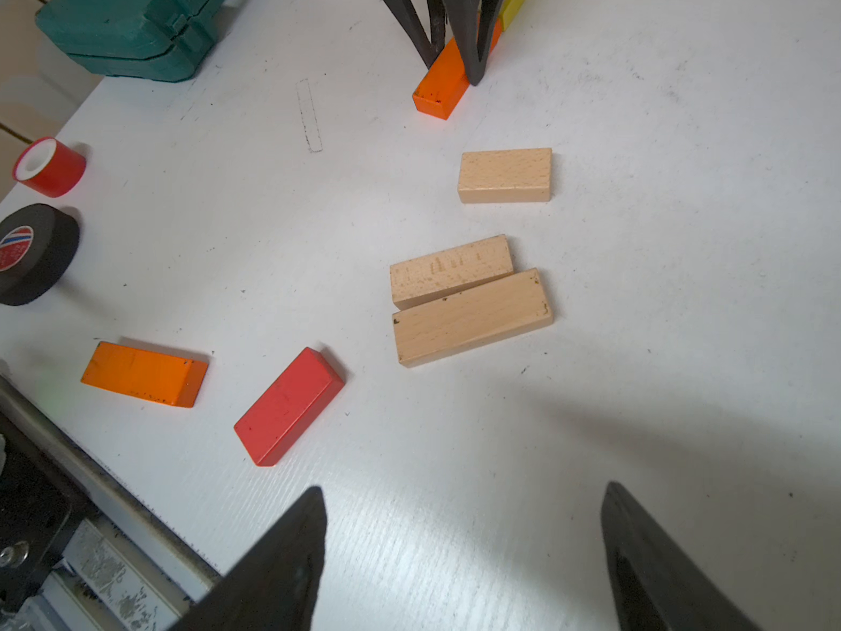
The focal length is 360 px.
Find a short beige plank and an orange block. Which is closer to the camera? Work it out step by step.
Short beige plank: pixel (497, 310), depth ≈ 20.6 cm
Orange block: pixel (158, 377), depth ≈ 24.2 cm
Depths: 20.6 < 24.2
Closer to the camera: short beige plank
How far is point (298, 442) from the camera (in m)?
0.219
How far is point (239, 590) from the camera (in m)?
0.064
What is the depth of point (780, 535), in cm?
15.6
